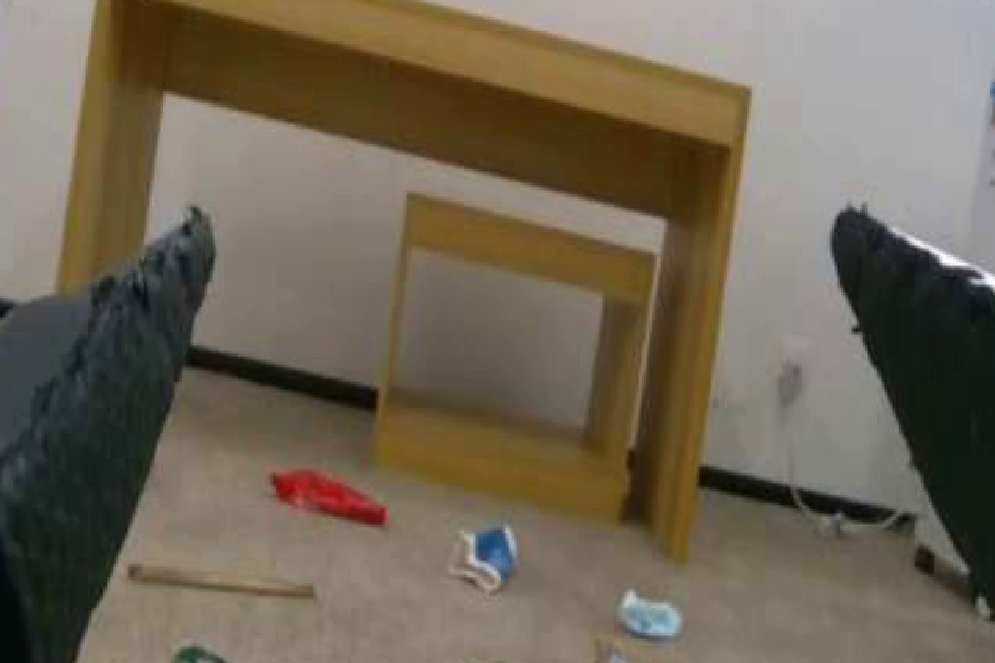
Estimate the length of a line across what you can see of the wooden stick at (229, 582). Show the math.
Actual size ≈ 25.4 cm
Edge pixels: (128, 571), (315, 592)
Size in pixels = sqrt((315 - 128)^2 + (592 - 571)^2) = 188 px
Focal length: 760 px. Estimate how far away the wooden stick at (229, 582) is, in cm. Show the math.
Distance from the camera = focal length * actual size / size in pixels = 760 * 25.4 / 188 = 102.7 cm
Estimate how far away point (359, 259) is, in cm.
216.7
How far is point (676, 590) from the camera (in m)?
1.441
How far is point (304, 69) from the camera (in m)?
1.838
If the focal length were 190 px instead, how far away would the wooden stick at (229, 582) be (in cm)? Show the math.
Distance from the camera = focal length * actual size / size in pixels = 190 * 25.4 / 188 = 25.7 cm
